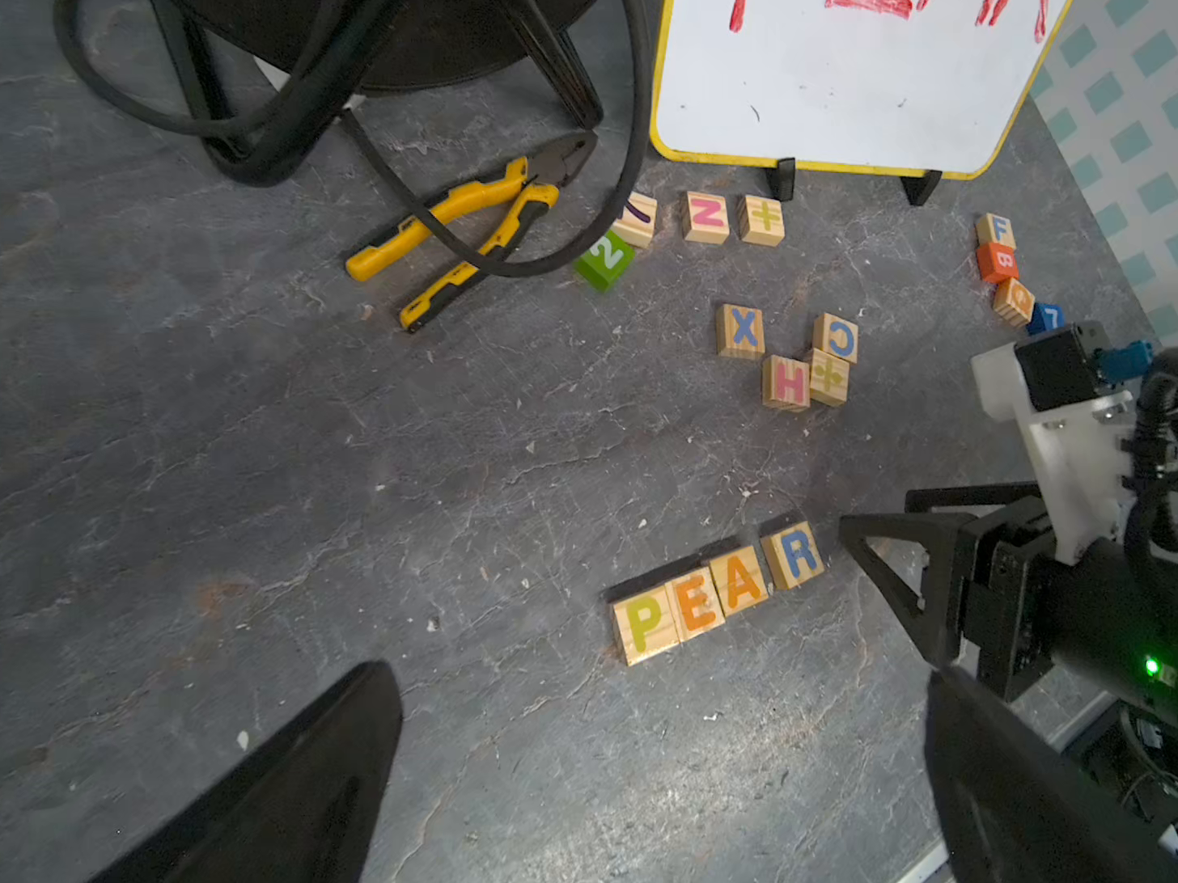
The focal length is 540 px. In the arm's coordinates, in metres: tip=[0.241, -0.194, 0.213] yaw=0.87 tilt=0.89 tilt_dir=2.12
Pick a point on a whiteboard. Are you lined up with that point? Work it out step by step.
Whiteboard: at (846, 78)
Spot straight below the gripper: (515, 640)
Offset right in the picture ≈ 0.192 m
Offset up in the picture ≈ 0.344 m
Picture right, in the arm's axes = (cos(yaw), sin(yaw)) = (cos(0.87), sin(0.87)) = (0.645, 0.764)
Picture up, in the arm's axes = (-sin(yaw), cos(yaw)) = (-0.764, 0.645)
Move = offset right × picture right + offset up × picture up = 0.192 × (0.645, 0.764) + 0.344 × (-0.764, 0.645) = (-0.139, 0.369) m
Goal = tip + move = (0.241, -0.194) + (-0.139, 0.369) = (0.102, 0.175) m
Distance to move = √((-0.139)² + 0.369²) = 0.394 m
Lined up (within 0.02 m)? 0.394 ≥ 0.02, so no
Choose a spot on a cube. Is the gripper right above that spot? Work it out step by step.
Cube: at (739, 318)
Spot straight below the gripper: (515, 640)
Offset right in the picture ≈ 0.128 m
Offset up in the picture ≈ 0.184 m
Picture right, in the arm's axes = (cos(yaw), sin(yaw)) = (cos(0.87), sin(0.87)) = (0.645, 0.764)
Picture up, in the arm's axes = (-sin(yaw), cos(yaw)) = (-0.764, 0.645)
Move = offset right × picture right + offset up × picture up = 0.128 × (0.645, 0.764) + 0.184 × (-0.764, 0.645) = (-0.058, 0.216) m
Goal = tip + move = (0.241, -0.194) + (-0.058, 0.216) = (0.183, 0.022) m
Distance to move = √((-0.058)² + 0.216²) = 0.224 m
Lined up (within 0.02 m)? 0.224 ≥ 0.02, so no
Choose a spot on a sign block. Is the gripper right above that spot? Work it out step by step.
Sign block: at (836, 335)
Spot straight below the gripper: (515, 640)
Offset right in the picture ≈ 0.207 m
Offset up in the picture ≈ 0.185 m
Picture right, in the arm's axes = (cos(yaw), sin(yaw)) = (cos(0.87), sin(0.87)) = (0.645, 0.764)
Picture up, in the arm's axes = (-sin(yaw), cos(yaw)) = (-0.764, 0.645)
Move = offset right × picture right + offset up × picture up = 0.207 × (0.645, 0.764) + 0.185 × (-0.764, 0.645) = (-0.008, 0.277) m
Goal = tip + move = (0.241, -0.194) + (-0.008, 0.277) = (0.233, 0.083) m
Distance to move = √((-0.008)² + 0.277²) = 0.277 m
Lined up (within 0.02 m)? 0.277 ≥ 0.02, so no
